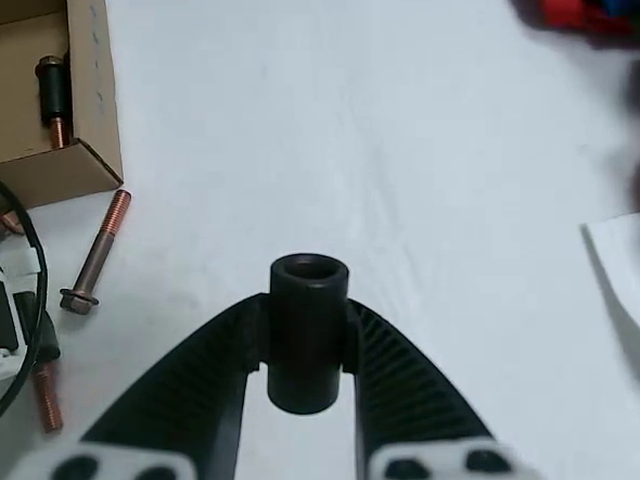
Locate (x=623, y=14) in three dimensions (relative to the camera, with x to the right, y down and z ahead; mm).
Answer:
(193, -143, 311)

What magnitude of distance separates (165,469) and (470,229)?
233mm

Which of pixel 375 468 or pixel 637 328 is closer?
pixel 375 468

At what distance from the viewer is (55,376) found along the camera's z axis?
26.2 cm

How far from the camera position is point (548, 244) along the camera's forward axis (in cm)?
27.2

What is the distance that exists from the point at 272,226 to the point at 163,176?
7.7cm

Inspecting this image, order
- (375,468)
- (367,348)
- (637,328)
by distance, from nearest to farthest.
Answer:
(375,468), (367,348), (637,328)

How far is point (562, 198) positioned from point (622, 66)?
0.102 m

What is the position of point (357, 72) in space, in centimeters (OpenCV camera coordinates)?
(2.4, -10.9, 31.8)

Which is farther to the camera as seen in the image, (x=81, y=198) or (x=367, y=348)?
(x=81, y=198)

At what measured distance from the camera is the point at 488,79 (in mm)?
309

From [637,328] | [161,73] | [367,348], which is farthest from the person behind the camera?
[161,73]

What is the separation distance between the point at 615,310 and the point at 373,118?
17.2 cm

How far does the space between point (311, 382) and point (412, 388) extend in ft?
0.130

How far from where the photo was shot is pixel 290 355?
12.9 centimetres

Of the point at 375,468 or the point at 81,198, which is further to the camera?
the point at 81,198

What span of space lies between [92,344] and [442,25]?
291 millimetres

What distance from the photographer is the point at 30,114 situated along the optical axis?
0.328m

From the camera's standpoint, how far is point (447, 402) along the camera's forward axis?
93 millimetres

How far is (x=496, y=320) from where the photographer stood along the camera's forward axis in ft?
0.852

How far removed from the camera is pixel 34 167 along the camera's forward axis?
266mm

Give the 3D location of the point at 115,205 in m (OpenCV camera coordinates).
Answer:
(-0.120, -0.020, 0.288)

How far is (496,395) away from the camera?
247 mm
